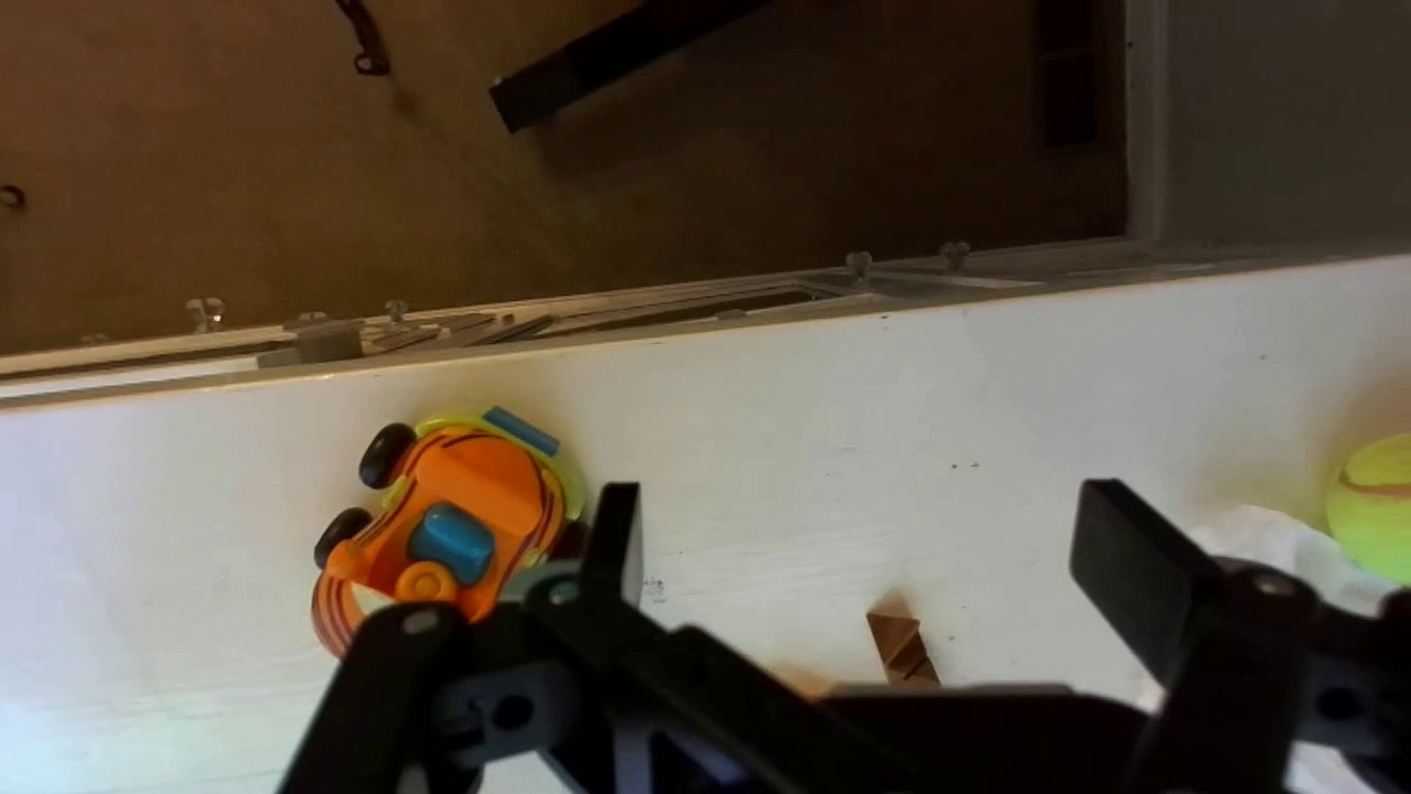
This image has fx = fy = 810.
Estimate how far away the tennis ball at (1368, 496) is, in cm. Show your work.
Real size ≈ 5.4 cm
Edges: (1368, 446), (1368, 569)
Size in the image = 569 − 446 = 123 px
Depth = focal length × real size ÷ size in the image = 810 × 5.4 ÷ 123 = 35.6 cm
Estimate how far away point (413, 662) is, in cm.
9.9
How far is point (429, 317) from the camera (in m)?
1.368
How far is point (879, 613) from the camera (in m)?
0.370
